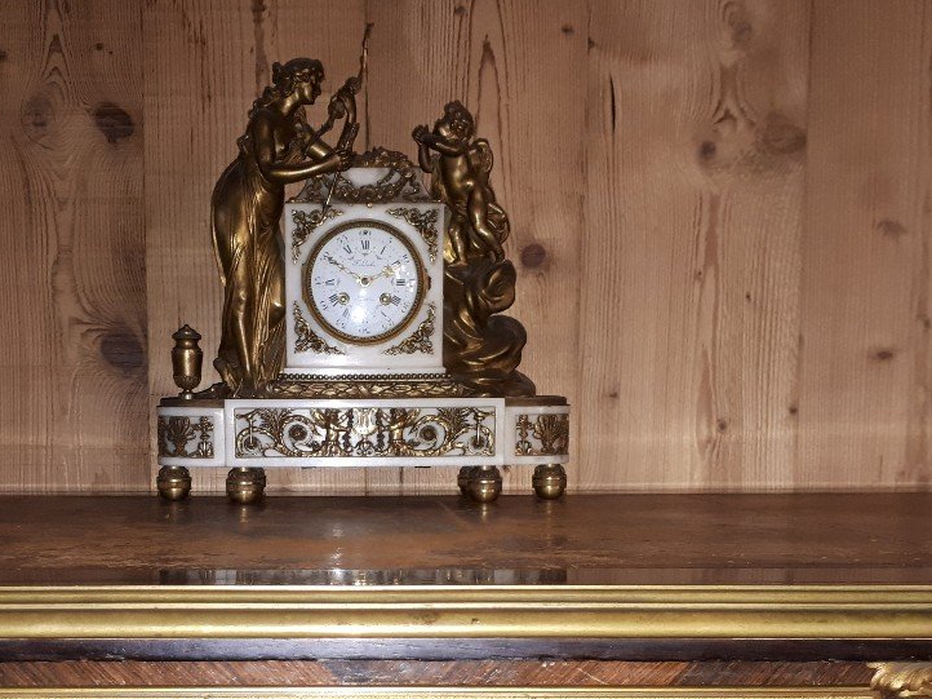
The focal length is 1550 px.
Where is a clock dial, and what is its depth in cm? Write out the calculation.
Pixel: (363, 282)
Edge pixels: (362, 344), (365, 221)
Apparent span = sqrt((365 - 362)**2 + (344 - 221)**2) = 123 px
True span ~ 10.1 cm
Distance = focal length * true span / apparent span = 1550 * 10.1 / 123 = 127.3 cm
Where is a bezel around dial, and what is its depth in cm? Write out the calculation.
Pixel: (416, 265)
Edge pixels: (310, 242), (416, 321)
Apparent span = sqrt((416 - 310)**2 + (321 - 242)**2) = 132 px
True span ~ 10.9 cm
Distance = focal length * true span / apparent span = 1550 * 10.9 / 132 = 128.0 cm
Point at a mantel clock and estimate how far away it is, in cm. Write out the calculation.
Pixel: (358, 312)
Edge pixels: (302, 60), (395, 465)
Apparent span = sqrt((395 - 302)**2 + (465 - 60)**2) = 416 px
True span ~ 34.4 cm
Distance = focal length * true span / apparent span = 1550 * 34.4 / 416 = 128.2 cm
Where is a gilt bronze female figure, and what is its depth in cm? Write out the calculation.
Pixel: (262, 213)
Edge pixels: (231, 388), (306, 58)
Apparent span = sqrt((306 - 231)**2 + (388 - 58)**2) = 338 px
True span ~ 28.3 cm
Distance = focal length * true span / apparent span = 1550 * 28.3 / 338 = 129.8 cm
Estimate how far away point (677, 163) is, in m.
1.461
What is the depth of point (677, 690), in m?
0.946
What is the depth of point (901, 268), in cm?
147.5
